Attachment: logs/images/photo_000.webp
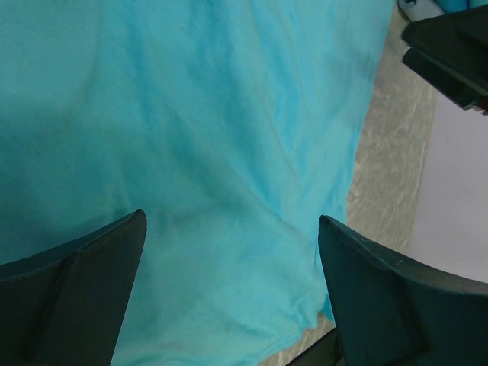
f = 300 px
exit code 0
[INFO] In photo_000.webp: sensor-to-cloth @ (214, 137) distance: 0.219 meters
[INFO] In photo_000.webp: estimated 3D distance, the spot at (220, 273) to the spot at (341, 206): 0.211 meters
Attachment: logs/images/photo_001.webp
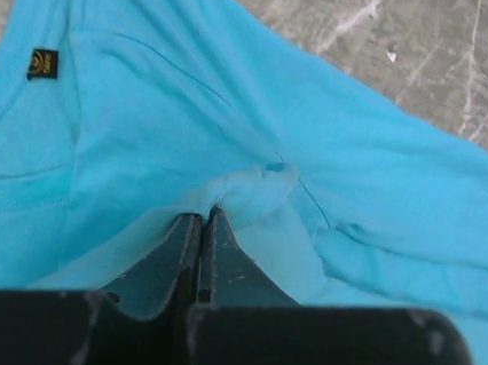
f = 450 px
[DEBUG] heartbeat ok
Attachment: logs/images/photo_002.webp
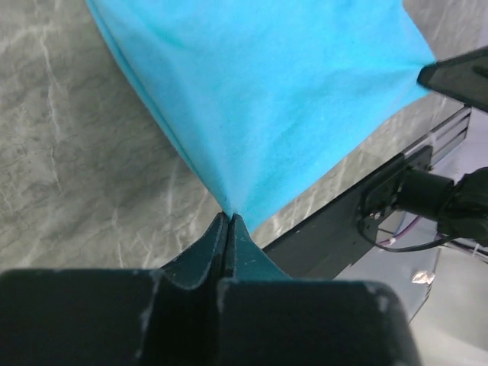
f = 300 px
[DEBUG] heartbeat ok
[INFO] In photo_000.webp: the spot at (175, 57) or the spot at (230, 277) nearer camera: the spot at (175, 57)
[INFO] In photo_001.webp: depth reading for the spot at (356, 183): 0.348 meters
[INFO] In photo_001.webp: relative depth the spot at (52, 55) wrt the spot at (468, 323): -0.151 meters
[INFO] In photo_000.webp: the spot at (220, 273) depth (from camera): 0.249 meters
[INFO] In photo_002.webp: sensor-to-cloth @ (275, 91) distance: 0.193 meters
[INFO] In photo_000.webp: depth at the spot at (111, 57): 0.158 meters
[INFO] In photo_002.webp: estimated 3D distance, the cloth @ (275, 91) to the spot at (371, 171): 0.241 meters
